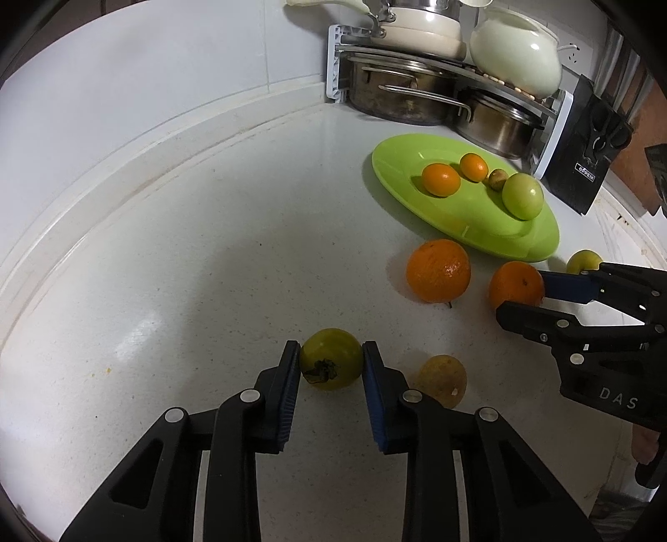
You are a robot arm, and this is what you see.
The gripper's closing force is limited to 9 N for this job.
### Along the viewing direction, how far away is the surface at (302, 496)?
~3.6 in.

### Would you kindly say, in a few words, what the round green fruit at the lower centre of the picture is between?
The gripper's two jaws

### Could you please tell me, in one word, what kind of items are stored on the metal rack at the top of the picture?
Cookware

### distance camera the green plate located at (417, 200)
~7.6 in.

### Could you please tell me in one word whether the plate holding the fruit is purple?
Green

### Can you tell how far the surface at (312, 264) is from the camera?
~6.8 in.

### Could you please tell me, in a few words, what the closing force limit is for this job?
9 N

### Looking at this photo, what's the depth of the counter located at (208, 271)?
~6.6 in.

